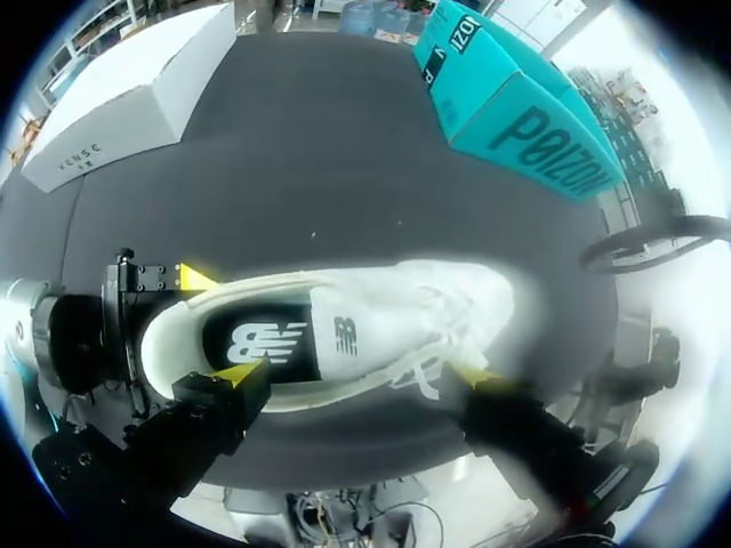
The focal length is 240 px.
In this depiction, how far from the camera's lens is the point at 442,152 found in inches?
10.72

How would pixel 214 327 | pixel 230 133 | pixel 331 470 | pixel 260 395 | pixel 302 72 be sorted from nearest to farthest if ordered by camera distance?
1. pixel 260 395
2. pixel 214 327
3. pixel 331 470
4. pixel 230 133
5. pixel 302 72

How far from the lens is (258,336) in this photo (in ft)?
0.513

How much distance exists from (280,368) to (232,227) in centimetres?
13.5

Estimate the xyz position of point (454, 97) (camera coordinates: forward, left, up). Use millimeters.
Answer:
(237, -128, 239)

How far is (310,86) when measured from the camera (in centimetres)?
24.6

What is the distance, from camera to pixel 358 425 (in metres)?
0.199

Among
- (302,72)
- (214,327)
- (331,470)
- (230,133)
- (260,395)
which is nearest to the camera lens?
(260,395)

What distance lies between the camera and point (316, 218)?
8.73 inches

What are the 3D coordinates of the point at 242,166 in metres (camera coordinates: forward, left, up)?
(0.212, 0.120, 0.116)

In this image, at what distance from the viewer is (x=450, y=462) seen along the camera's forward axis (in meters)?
0.215

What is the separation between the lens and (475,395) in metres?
0.072

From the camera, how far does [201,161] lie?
0.202 meters

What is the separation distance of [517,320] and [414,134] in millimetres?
277

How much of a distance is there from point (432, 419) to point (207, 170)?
0.358 meters

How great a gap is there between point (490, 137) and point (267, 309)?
1.055ft

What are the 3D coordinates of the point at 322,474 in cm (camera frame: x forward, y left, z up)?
(18.3, 3.6, -20.1)

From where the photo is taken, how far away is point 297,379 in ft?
0.526

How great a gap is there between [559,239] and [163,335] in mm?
516

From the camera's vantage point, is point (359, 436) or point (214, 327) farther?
point (359, 436)

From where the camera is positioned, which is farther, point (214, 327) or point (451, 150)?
point (451, 150)

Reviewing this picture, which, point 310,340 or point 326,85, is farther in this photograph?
point 326,85

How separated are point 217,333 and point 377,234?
0.549 feet
